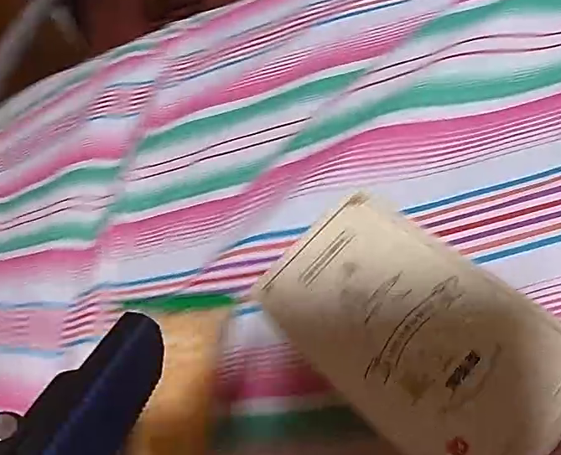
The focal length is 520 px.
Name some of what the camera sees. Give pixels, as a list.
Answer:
- cream packet (429, 354)

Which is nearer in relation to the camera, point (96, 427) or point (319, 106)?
point (96, 427)

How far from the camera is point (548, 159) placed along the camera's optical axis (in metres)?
0.183

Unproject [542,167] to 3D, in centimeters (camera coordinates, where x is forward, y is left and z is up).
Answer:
(18.4, -10.2, 2.2)

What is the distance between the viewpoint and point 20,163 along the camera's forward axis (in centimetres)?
42.3

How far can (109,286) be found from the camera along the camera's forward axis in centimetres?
26.9

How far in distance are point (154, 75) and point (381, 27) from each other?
7.37 inches

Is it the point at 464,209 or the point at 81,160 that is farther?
the point at 81,160

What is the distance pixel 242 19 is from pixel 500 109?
21.0 cm

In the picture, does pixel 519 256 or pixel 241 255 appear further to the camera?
pixel 241 255

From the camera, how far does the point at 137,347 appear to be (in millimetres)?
104

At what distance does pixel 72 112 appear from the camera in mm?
411

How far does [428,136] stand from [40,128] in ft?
1.205

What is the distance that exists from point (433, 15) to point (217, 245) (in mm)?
164

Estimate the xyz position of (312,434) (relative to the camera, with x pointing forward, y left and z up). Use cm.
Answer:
(17.8, -0.9, -7.6)

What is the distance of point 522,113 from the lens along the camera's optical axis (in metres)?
0.199

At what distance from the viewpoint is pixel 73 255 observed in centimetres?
31.6

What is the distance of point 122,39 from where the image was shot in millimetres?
750
